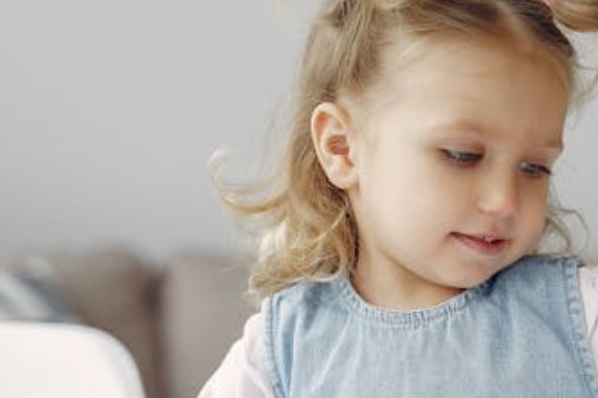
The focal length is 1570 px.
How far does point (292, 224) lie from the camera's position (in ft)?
3.79

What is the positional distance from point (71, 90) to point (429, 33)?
8.62 feet

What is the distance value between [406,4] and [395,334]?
0.22m

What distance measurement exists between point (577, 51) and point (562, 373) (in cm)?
22

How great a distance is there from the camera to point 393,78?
107 centimetres

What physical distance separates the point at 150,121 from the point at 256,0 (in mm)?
365

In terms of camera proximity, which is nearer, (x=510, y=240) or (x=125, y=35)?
(x=510, y=240)

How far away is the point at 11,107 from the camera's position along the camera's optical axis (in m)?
3.64

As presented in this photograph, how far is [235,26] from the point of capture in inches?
141

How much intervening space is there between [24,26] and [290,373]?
264 cm

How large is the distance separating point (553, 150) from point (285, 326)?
230 millimetres

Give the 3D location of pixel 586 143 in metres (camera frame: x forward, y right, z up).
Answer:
(3.46, 0.64, 0.12)

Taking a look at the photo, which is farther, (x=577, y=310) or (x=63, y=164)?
(x=63, y=164)

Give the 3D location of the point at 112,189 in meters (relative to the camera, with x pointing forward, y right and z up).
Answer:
(3.62, -0.42, 0.02)

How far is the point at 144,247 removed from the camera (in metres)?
3.63

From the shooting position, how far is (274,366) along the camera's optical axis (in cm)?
111

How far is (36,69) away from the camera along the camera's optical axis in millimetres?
3615

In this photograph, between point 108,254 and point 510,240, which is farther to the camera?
point 108,254

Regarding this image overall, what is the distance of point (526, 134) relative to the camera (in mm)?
1011

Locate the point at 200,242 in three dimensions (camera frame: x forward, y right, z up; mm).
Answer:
(3612, -223, -99)

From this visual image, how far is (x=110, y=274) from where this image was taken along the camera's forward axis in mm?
3242
